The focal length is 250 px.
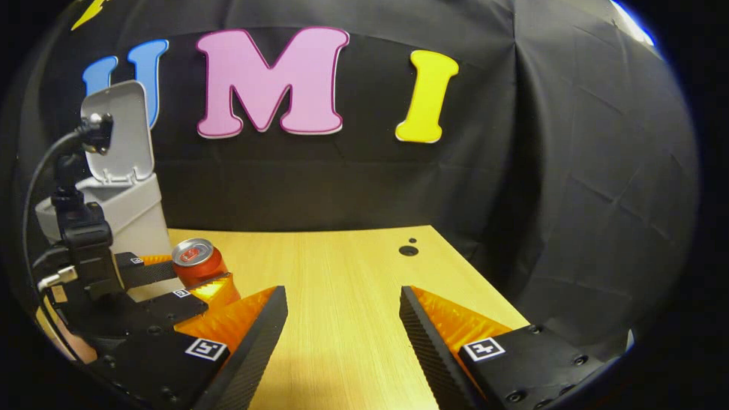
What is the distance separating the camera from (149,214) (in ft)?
0.848

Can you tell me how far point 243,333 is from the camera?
82 millimetres

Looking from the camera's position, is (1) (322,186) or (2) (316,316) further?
(1) (322,186)

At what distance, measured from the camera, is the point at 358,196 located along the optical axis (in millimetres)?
710

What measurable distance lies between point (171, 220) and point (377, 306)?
660mm

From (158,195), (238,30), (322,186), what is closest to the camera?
(158,195)

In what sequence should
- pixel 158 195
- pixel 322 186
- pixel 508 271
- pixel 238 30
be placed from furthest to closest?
pixel 508 271 > pixel 322 186 > pixel 238 30 > pixel 158 195

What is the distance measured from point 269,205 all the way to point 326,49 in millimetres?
503

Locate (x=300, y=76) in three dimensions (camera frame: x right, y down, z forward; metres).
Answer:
(-0.145, -0.350, 0.478)

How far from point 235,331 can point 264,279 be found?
455mm

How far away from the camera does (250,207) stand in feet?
2.059

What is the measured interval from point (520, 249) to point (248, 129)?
1.013 m

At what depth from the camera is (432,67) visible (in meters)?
0.562

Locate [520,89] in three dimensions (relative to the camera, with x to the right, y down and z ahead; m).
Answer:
(0.640, -0.493, 0.683)

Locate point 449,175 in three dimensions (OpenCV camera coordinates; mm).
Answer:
(295, -110, 779)

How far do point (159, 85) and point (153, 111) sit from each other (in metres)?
0.080

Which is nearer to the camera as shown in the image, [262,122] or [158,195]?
[158,195]

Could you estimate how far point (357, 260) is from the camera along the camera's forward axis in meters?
0.617

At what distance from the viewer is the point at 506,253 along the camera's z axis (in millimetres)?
825

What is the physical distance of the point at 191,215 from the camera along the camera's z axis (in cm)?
58.0

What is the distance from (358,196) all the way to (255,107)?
40.8 cm

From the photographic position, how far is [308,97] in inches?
20.20
